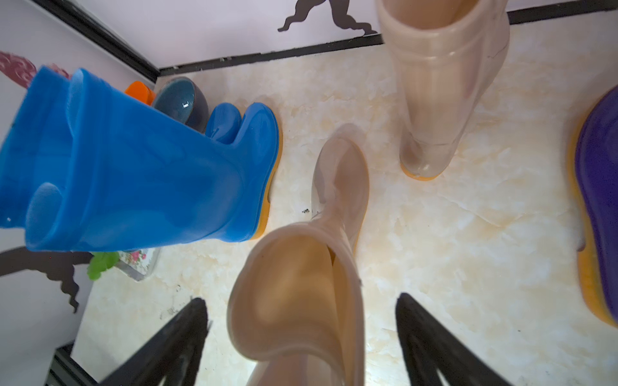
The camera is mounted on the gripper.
- Please check if the fingers are aligned to the beige boot located at column 445, row 38 within 5 cm.
- No
- sideways and vertical correction to aim the gripper at the blue rain boot located at column 149, row 185?
- Left: 13.7 cm and up: 0.1 cm
- How far must the end effector move forward until its tips are level with the beige boot located at column 445, row 38?
- 3.0 cm
